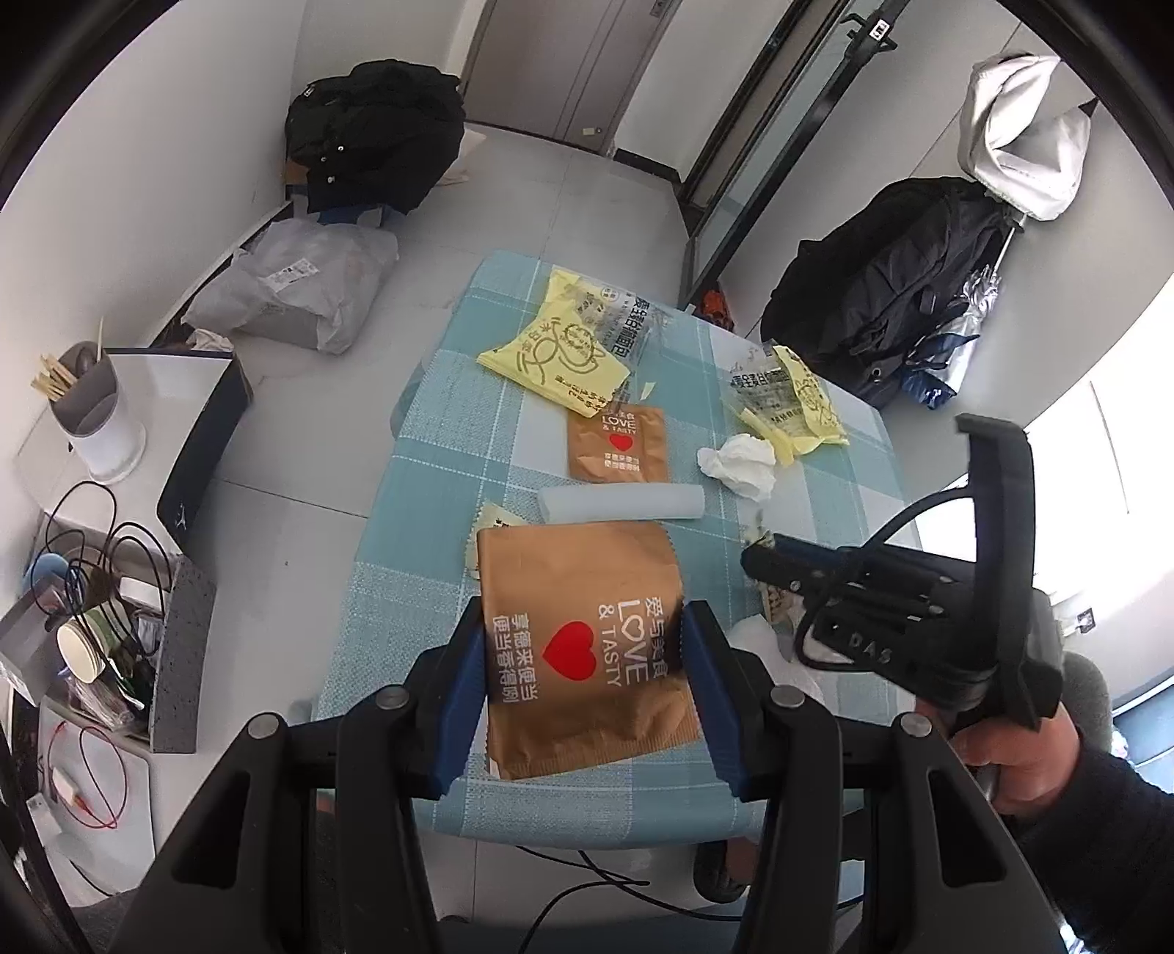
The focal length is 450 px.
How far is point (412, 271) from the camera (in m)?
0.92
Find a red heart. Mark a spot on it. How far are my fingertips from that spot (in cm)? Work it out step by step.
Where the fingertips would meet: pixel (585, 619), depth ~ 13.1 cm
Red heart: pixel (569, 654), depth ~ 10.4 cm
Ahead = object depth - fingertip depth = 10.4 - 13.1 = -2.7 cm
Right of the fingertips ~ -0.4 cm
Down from the fingertips ~ 0.2 cm
Total distance = sqrt(ahead**2 + right**2 + down**2) = sqrt((-2.7)**2 + (-0.4)**2 + 0.2**2) = 2.7 cm
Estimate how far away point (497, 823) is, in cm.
15.2
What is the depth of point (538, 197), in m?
1.33
